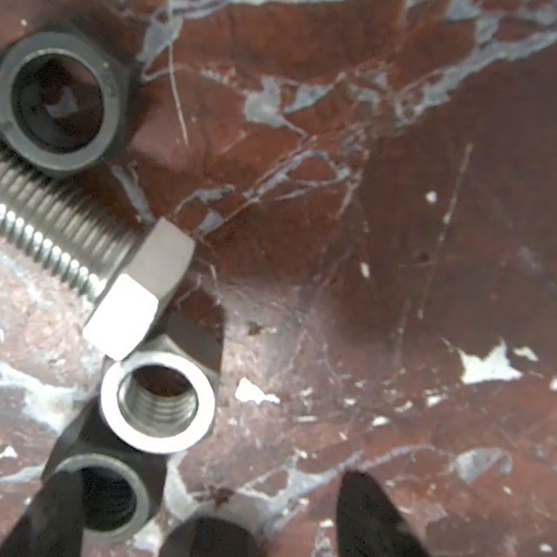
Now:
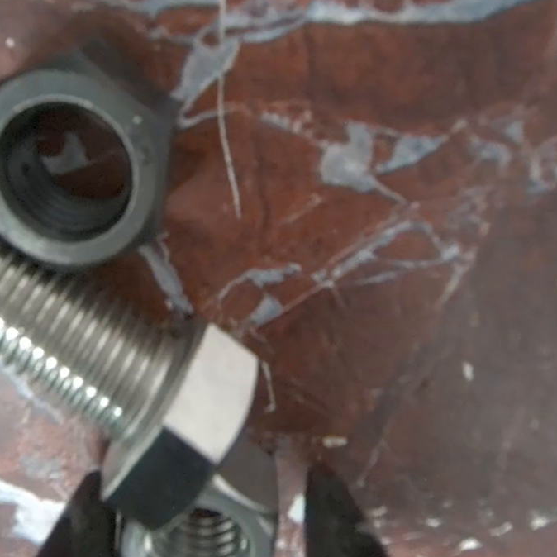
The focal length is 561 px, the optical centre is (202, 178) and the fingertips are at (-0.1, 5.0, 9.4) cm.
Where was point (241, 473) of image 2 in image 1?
[191, 344]
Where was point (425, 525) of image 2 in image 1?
[343, 403]
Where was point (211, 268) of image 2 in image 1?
[169, 189]
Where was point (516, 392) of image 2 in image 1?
[402, 287]
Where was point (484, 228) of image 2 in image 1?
[366, 154]
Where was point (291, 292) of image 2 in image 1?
[228, 207]
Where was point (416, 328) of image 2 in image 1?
[322, 235]
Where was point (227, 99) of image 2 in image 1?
[175, 60]
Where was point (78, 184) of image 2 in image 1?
[71, 125]
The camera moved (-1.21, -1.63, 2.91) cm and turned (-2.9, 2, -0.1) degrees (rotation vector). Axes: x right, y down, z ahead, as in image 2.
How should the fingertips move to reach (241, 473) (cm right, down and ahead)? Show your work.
Same point in image 1: (191, 344)
Lens distortion: small
With the camera's turn undone = (191, 344) rotated by (2.9, -2, 0.1) degrees = (171, 314)
Shift in y = 314 - 473 = -159 px
Pixels from centre = 314 - 178 = 136 px
Depth = (focal length · move down - pixels from centre · move ahead) / shift = (561 · (-1.63) - 136 · 2.91) / (-159) = (-914.43 - 395.76) / (-159) = -1310.19 / (-159) = 8.2 cm
Right of the camera ≈ 0.6 cm
Down from the camera ≈ 4.1 cm
From the fingertips = (right, down, depth) - fingertips = (0.6, 4.1, 8.2) - (-0.1, 5.0, 9.4) = (0.7, -0.9, -1.2) cm
Is that point where the fingertips would close? maybe
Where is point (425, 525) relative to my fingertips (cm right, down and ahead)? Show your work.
Same point in image 1: (343, 403)
Lens distortion: small
With the camera's turn undone = (343, 403) rotated by (2.9, -2, 0.1) degrees = (320, 369)
Shift in y = 369 - 525 = -156 px
Pixels from centre = 369 - 178 = 191 px
Depth = (focal length · move down - pixels from centre · move ahead) / shift = (561 · (-1.63) - 191 · 2.91) / (-156) = (-914.43 - 555.81) / (-156) = -1470.24 / (-156) = 9.4 cm
Right of the camera ≈ 3.8 cm
Down from the camera ≈ 5.5 cm
From the fingertips = (right, down, depth) - fingertips = (3.8, 5.5, 9.4) - (-0.1, 5.0, 9.4) = (3.9, 0.5, 0.0) cm
Is that point where the fingertips would close? maybe
